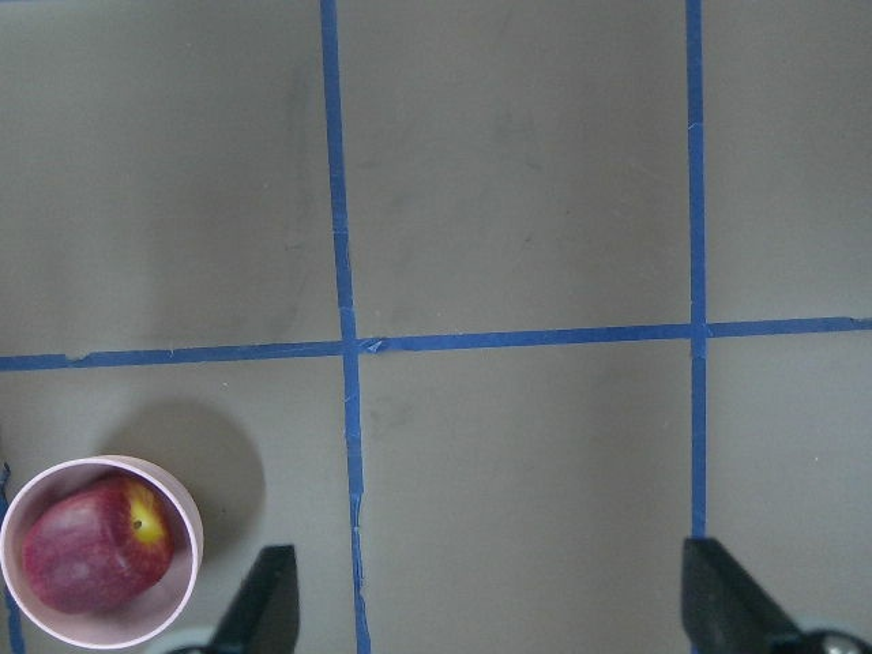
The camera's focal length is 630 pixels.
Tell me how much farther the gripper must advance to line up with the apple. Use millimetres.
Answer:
193 mm
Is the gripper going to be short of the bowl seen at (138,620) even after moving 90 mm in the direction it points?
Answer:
yes
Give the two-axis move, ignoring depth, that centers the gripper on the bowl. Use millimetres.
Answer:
201 mm left, 148 mm down
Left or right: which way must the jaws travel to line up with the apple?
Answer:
left
